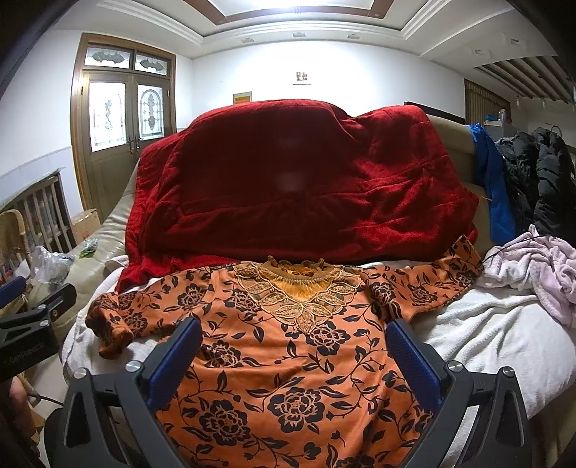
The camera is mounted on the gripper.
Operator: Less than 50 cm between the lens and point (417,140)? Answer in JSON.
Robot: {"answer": false}
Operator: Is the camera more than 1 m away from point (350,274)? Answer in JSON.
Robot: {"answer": false}
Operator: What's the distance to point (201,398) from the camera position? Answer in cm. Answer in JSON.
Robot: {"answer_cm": 28.5}
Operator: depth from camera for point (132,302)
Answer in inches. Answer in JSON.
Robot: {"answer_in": 17.4}
